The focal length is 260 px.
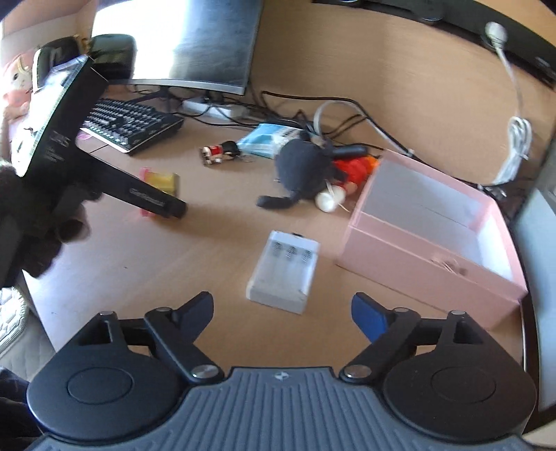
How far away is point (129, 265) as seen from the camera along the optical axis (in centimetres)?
22.7

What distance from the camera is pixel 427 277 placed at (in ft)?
0.714

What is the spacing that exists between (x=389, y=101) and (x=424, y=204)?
211 mm

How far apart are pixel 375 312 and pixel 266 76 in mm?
576

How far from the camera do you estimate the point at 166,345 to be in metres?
0.066

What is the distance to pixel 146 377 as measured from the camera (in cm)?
5.0

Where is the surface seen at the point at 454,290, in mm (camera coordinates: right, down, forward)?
(170, 54, 212)

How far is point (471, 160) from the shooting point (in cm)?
37.4

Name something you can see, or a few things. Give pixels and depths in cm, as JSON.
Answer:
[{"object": "desk", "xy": [174, 257], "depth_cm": 24.3}, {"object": "pink box", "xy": [410, 257], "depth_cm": 21.3}]

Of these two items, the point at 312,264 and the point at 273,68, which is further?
the point at 273,68

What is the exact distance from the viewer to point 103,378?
4.5 centimetres

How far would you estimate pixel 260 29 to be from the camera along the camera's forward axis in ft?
1.484

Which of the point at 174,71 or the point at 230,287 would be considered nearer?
the point at 230,287

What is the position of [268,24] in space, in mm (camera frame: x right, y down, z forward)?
(-29, -470, 437)

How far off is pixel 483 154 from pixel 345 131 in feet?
0.929

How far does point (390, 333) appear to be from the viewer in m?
0.075

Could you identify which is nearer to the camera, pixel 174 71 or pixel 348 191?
pixel 348 191

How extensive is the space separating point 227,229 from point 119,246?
0.403 ft
